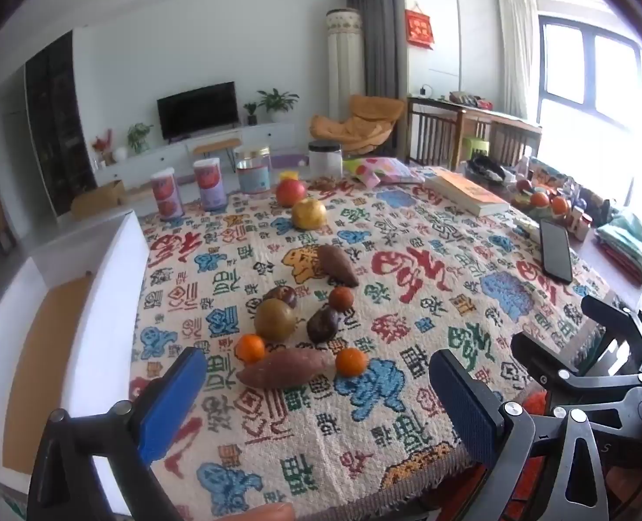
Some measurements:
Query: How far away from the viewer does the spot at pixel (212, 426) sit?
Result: 21.9 centimetres or so.
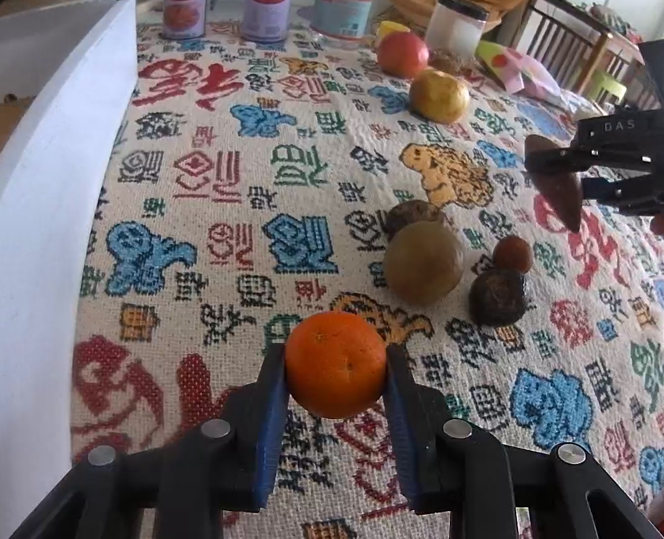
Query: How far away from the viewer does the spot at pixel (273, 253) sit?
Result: 24.1 centimetres or so.
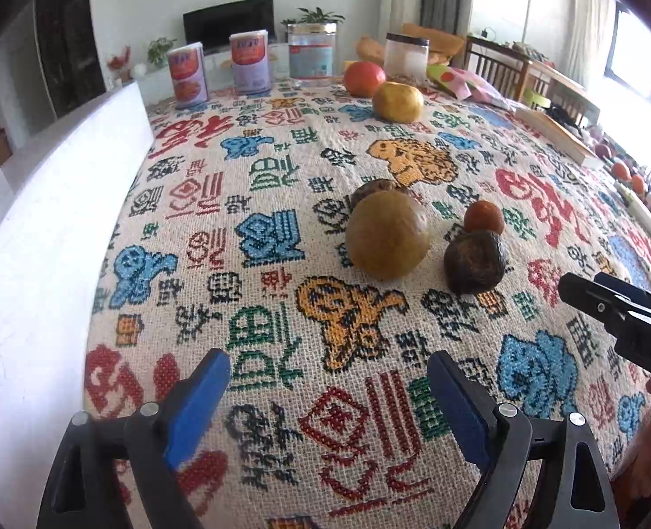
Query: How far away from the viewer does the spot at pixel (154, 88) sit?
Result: 189.8 centimetres or so.
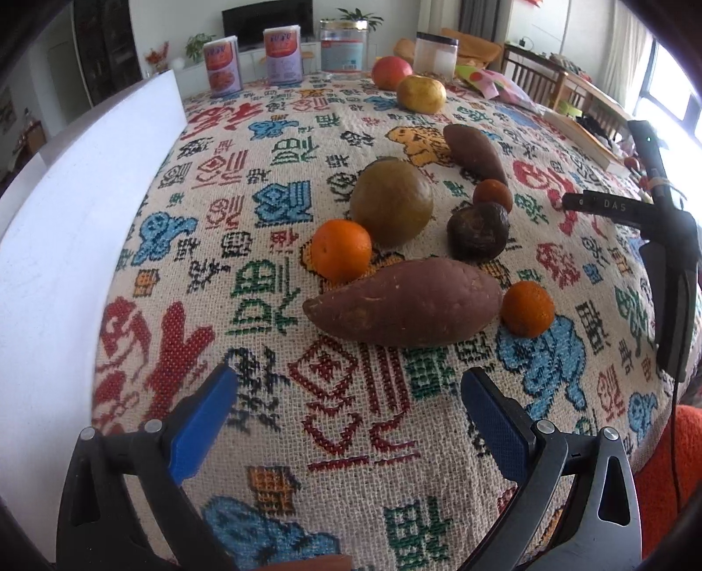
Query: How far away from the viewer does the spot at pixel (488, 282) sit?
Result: 11.0 centimetres or so.
